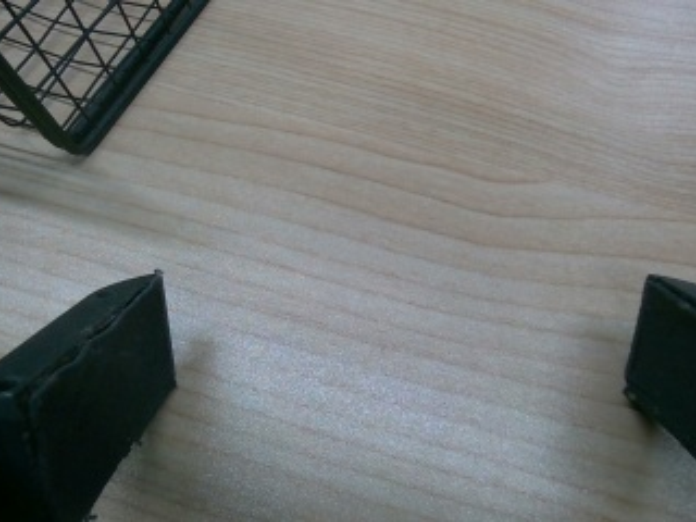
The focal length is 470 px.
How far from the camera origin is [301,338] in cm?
9.8

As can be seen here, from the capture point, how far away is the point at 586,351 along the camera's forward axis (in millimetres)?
94

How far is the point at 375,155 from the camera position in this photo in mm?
119

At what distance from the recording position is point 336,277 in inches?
4.09

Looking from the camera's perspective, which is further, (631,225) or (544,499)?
(631,225)

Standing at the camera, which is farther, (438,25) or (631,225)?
(438,25)

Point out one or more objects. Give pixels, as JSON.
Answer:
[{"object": "basket", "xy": [61, 75]}]

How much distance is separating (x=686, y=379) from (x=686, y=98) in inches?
3.70

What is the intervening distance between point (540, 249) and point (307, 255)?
5.2cm

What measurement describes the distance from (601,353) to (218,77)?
0.119 metres

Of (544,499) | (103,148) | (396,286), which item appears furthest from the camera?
(103,148)

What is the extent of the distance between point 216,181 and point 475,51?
83mm

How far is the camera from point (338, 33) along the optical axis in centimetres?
14.1

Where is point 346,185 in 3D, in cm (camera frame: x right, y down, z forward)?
(0.0, -1.8, 11.5)

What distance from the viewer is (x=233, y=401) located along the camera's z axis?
92 mm

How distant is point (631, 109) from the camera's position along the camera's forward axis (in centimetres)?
12.4

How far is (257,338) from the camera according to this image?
0.098m

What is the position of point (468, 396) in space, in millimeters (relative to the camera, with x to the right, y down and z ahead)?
(23, 26, 91)
